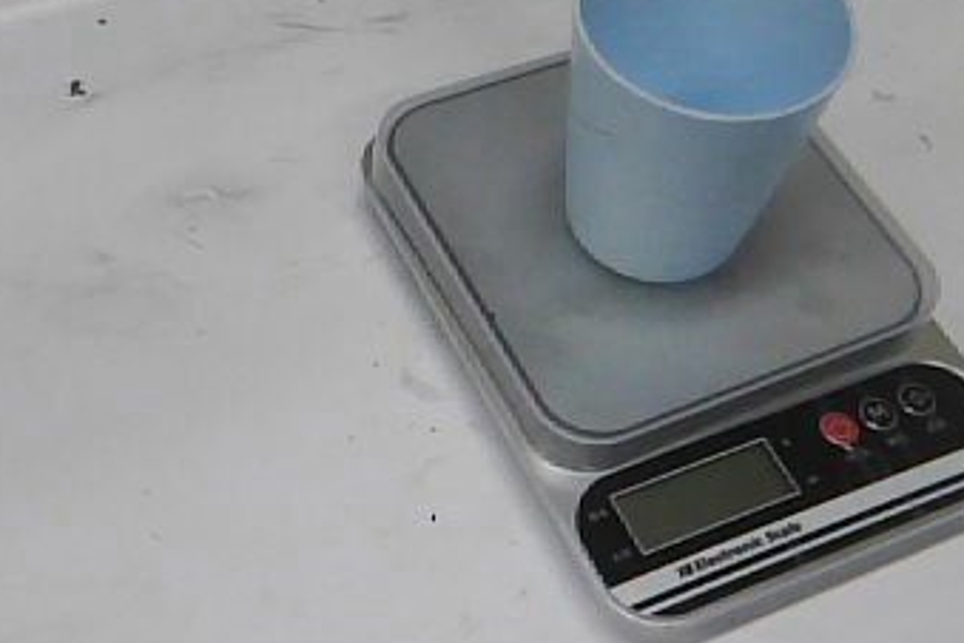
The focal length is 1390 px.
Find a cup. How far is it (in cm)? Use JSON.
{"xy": [709, 27], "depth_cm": 40.4}
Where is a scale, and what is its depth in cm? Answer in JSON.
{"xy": [735, 439], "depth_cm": 41.9}
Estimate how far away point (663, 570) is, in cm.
39.4
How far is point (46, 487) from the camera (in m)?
0.420
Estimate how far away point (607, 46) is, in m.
0.397
